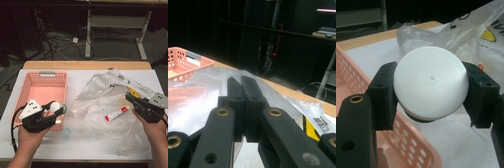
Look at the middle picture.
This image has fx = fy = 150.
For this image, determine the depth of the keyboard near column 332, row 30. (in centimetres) 125.8 centimetres
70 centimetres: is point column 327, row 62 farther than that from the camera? yes
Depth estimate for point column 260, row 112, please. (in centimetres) 8.2 centimetres
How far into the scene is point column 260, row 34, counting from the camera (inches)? 66.3 inches
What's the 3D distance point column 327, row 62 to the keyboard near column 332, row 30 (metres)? 0.391 metres
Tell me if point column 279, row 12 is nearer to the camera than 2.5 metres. yes
